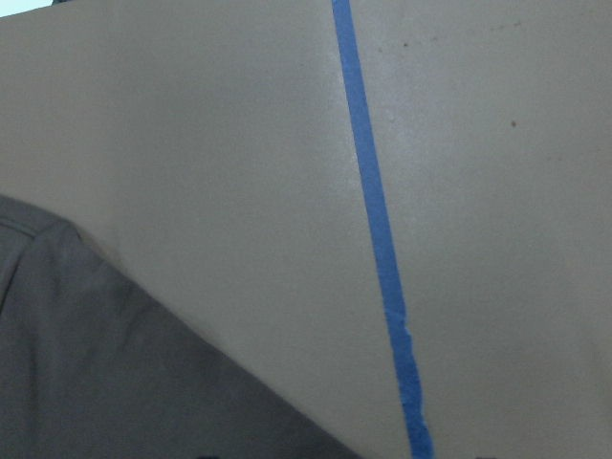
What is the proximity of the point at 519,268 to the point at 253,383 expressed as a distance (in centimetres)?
13.8

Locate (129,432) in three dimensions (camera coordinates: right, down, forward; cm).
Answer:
(-8.4, 9.7, 21.0)

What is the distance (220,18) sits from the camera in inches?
10.54

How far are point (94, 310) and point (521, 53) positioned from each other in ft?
0.868

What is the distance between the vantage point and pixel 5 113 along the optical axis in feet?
0.874

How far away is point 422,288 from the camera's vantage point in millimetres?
213

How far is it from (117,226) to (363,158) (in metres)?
0.137

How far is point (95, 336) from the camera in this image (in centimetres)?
22.3

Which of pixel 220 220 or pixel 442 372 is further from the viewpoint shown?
pixel 220 220

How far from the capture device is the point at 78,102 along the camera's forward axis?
0.263 m

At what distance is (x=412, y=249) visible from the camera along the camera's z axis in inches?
8.59

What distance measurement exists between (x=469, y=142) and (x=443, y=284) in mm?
76

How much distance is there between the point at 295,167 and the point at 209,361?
4.24 inches

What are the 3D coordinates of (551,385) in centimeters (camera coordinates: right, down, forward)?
(10.8, 7.0, 19.6)

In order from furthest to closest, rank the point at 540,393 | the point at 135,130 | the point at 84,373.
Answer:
the point at 135,130, the point at 84,373, the point at 540,393

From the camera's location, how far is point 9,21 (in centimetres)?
28.5

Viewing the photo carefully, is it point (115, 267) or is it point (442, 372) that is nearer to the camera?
point (442, 372)

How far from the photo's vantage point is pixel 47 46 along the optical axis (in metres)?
0.277

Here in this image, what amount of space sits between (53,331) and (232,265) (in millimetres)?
97

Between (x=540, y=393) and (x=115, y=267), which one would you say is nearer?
(x=540, y=393)

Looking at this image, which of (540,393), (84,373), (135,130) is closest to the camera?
(540,393)

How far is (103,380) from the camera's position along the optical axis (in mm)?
217

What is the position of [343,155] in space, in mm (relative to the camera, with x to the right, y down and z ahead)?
(19, -39, 235)
